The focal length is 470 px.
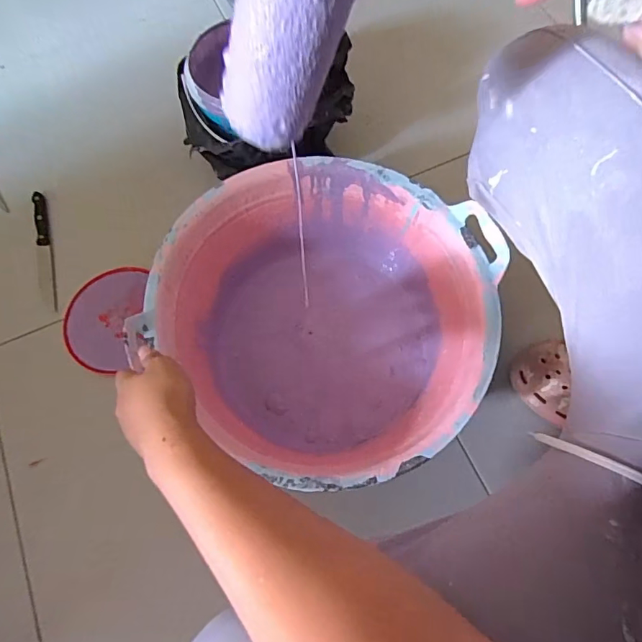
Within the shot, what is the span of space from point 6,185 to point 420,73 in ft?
2.54

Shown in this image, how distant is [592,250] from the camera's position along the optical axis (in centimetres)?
39.3

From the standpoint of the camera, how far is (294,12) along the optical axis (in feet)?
0.75

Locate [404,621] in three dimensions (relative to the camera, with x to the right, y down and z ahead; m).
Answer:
(0.040, 0.145, 0.227)

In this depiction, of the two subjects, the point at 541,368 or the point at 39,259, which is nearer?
the point at 541,368

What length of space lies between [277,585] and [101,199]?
866 millimetres

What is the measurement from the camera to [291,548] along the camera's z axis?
257 mm

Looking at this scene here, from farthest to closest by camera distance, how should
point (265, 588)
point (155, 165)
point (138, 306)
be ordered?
point (155, 165)
point (138, 306)
point (265, 588)

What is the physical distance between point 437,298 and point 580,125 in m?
0.29

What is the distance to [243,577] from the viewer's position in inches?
10.05

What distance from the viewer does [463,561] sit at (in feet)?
1.01

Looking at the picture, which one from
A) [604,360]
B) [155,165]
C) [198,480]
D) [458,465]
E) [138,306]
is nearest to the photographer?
[198,480]

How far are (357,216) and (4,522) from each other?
2.099 feet

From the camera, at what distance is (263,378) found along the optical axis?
0.70 metres

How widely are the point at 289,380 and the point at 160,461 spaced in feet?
1.27

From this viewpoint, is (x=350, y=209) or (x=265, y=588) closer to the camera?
(x=265, y=588)

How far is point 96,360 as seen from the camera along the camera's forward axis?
2.322 feet

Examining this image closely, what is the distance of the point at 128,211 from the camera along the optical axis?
0.95 m

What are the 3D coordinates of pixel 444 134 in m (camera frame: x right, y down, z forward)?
(0.223, -0.336, 0.847)

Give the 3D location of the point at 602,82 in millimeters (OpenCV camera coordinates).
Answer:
(230, -195, 384)

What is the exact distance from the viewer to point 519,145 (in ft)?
1.39

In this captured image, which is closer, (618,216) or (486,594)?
(486,594)

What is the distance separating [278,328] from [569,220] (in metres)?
0.43
